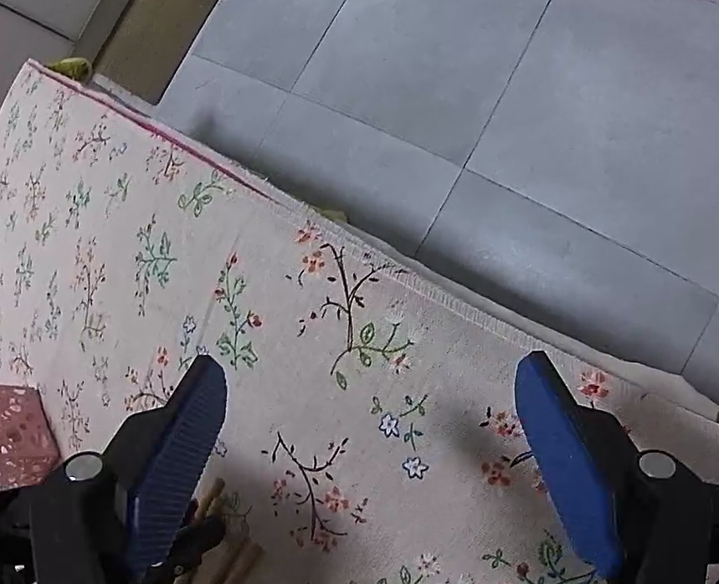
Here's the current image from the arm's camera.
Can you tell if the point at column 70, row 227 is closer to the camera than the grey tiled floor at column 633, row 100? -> Yep.
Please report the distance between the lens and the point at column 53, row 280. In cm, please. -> 35.7 centimeters.
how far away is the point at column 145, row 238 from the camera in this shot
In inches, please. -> 11.3 inches.
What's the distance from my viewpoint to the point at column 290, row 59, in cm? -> 69.1 centimeters.
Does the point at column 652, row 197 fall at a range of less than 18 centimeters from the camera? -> Nope.
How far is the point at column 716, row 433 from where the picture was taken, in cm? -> 13.2 centimeters.
